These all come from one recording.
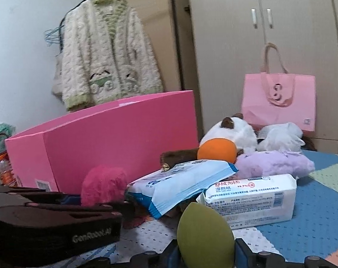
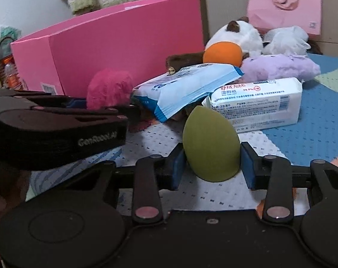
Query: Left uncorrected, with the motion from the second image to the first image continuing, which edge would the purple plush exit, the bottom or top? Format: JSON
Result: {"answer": "bottom"}
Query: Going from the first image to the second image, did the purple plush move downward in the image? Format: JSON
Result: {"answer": "no"}
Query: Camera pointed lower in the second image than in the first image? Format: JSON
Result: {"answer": "yes"}
